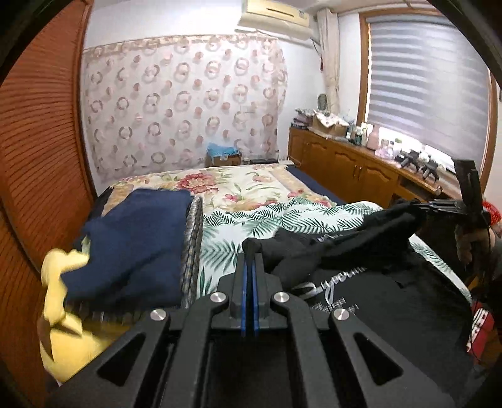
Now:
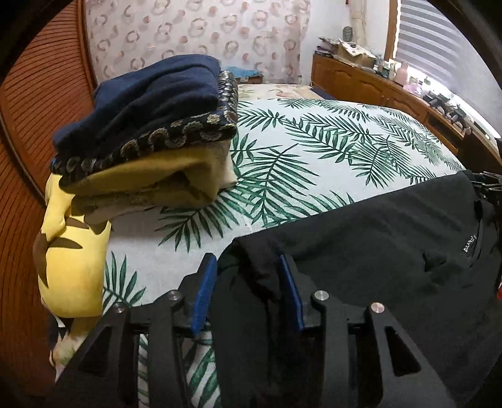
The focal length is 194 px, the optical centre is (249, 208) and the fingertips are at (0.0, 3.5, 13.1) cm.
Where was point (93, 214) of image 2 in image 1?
[98, 331]
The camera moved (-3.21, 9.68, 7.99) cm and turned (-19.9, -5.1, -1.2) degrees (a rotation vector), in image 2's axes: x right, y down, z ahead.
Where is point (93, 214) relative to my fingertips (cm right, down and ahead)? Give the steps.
Same point in image 1: (98, 331)
Lens distortion: too large to triangulate
Depth by eye ≈ 14.2 cm
Right of the camera ≈ -15.1 cm
Down from the camera ≈ 0.5 cm
From the fingertips = (right, down, depth) - fingertips = (-15.1, 0.5, 14.2) - (0.0, 3.5, 13.1) = (-15.1, -3.0, 1.1) cm
Would closing now pinch that exact spot? no
